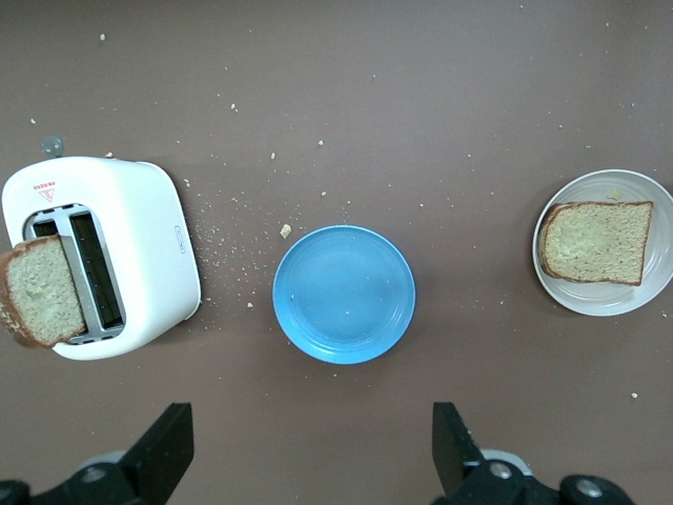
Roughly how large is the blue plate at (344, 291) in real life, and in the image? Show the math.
Actual span ≈ 19.7 cm
Edges: (273, 294), (414, 294)
Apparent span = 414 - 273 = 141 px
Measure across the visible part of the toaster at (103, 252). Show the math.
Actual span ≈ 21.3 cm
Edges: (75, 157), (133, 349)
Apparent span = sqrt((133 - 75)^2 + (349 - 157)^2) = 201 px
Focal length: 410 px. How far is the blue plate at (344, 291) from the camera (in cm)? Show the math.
Distance from the camera = focal length * actual span / apparent span = 410 * 19.7 / 141 = 57.3 cm
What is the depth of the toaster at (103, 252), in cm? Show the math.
Distance from the camera = focal length * actual span / apparent span = 410 * 21.3 / 201 = 43.4 cm
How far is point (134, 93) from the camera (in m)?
0.559
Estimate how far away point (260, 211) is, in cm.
57.7
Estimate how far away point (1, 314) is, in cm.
36.6
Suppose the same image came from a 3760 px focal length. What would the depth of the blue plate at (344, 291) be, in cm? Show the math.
Distance from the camera = focal length * actual span / apparent span = 3760 * 19.7 / 141 = 525.3 cm
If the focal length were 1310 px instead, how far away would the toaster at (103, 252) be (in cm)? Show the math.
Distance from the camera = focal length * actual span / apparent span = 1310 * 21.3 / 201 = 138.8 cm
